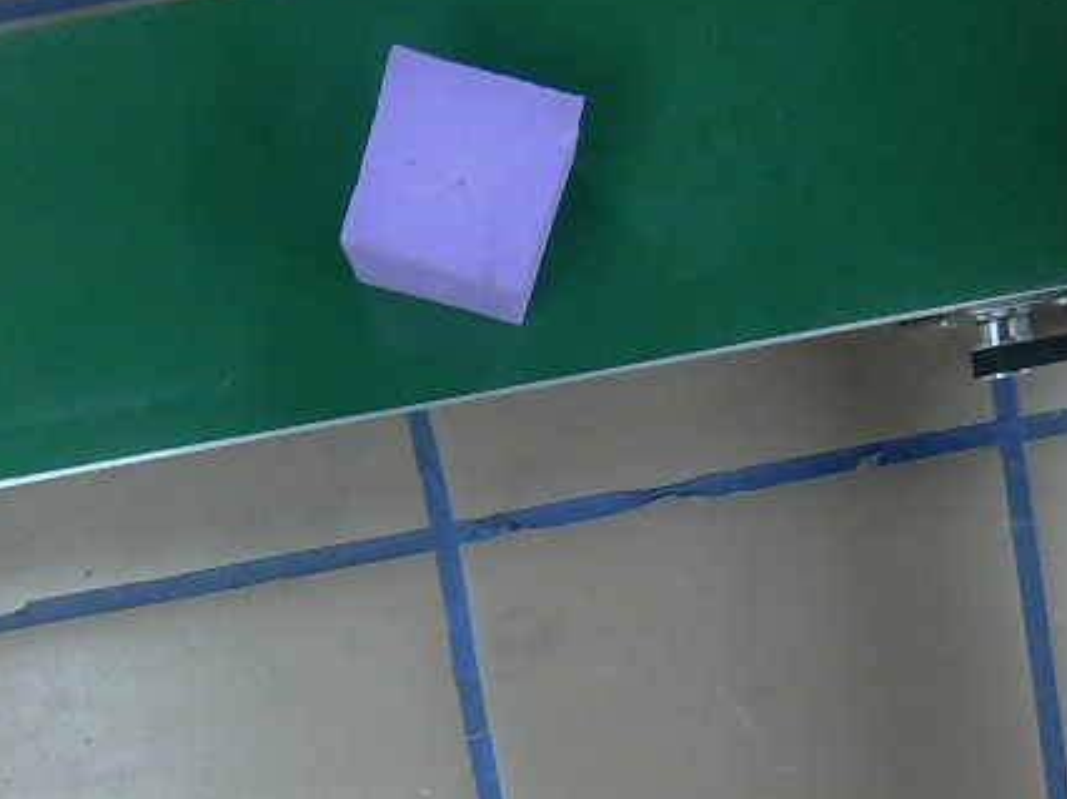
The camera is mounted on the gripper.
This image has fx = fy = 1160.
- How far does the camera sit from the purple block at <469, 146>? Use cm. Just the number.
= 35.1
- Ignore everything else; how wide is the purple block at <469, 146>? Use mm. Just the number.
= 60
